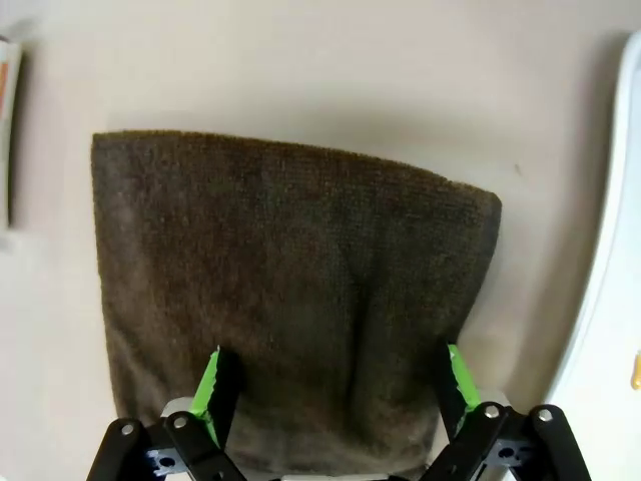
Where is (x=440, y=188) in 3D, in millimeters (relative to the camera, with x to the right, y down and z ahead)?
(41, -20, 119)

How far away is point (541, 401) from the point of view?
0.142m

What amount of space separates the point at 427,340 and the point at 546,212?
2.75 inches

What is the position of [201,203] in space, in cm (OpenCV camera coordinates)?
(-4.2, -1.5, 12.4)

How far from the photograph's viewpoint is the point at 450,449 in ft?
0.246

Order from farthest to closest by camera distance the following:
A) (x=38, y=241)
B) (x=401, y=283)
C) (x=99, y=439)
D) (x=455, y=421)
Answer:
(x=99, y=439) > (x=38, y=241) > (x=401, y=283) > (x=455, y=421)

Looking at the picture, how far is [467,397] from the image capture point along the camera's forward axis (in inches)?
3.74

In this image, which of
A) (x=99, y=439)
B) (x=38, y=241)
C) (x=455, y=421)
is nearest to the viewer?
(x=455, y=421)

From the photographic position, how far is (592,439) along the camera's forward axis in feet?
0.472

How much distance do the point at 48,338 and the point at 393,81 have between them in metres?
0.226

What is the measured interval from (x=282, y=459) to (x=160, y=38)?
19.3cm

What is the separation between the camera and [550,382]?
140 mm

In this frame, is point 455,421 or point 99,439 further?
point 99,439

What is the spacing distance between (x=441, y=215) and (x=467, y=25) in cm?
7.7

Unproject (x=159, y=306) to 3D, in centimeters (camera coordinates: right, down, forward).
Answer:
(-6.4, 2.3, 13.5)

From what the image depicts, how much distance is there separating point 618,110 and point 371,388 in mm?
138

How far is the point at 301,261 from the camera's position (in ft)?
0.404

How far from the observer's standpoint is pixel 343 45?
0.123 m

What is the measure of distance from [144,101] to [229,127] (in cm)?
4.3

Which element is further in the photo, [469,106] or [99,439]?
[99,439]

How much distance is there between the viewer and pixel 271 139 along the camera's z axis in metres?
0.133

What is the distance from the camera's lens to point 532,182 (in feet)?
0.409

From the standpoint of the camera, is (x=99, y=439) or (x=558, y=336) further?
(x=99, y=439)
